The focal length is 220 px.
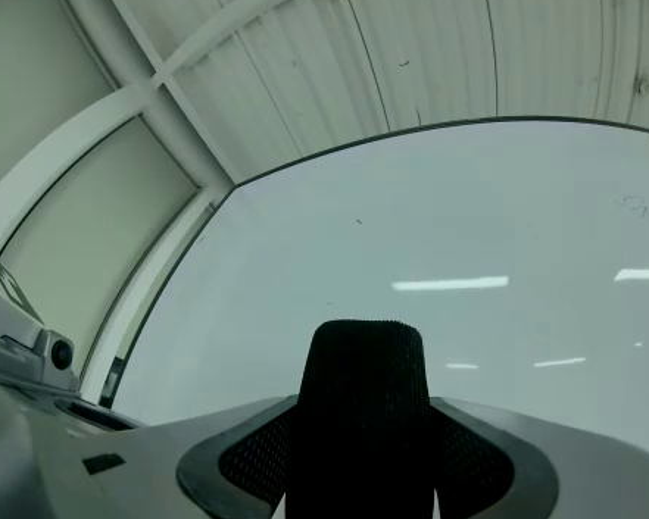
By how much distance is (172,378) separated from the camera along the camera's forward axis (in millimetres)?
233

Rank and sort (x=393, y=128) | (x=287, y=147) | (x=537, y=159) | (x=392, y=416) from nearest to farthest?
(x=392, y=416) < (x=537, y=159) < (x=393, y=128) < (x=287, y=147)

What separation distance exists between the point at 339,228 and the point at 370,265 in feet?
0.253

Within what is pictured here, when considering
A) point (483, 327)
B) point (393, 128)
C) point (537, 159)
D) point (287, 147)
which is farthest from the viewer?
point (287, 147)

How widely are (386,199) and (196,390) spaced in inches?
12.06

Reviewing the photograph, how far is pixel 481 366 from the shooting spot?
0.106m

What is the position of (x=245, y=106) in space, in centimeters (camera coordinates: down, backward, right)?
(-108.4, -144.2, -58.8)

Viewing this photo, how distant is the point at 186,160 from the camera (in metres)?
1.598

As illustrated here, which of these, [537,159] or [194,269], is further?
[194,269]

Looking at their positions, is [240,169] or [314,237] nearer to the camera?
[314,237]

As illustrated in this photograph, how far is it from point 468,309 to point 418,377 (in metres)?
0.082

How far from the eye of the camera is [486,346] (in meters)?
0.112

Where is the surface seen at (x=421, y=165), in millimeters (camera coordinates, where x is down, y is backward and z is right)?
(-136, -285, 132)

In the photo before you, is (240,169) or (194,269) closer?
(194,269)

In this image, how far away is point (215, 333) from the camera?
245 mm

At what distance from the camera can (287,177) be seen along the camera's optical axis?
1.528ft

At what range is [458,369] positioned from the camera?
0.112 metres

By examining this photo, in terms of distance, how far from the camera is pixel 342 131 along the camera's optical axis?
56.59 inches

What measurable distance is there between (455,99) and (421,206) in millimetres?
1400

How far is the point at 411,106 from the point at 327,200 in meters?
1.303

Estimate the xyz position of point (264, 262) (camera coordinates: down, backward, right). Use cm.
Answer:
(0.3, -29.0, -7.8)

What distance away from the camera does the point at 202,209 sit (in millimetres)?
1723

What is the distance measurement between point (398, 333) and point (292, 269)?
0.174 m
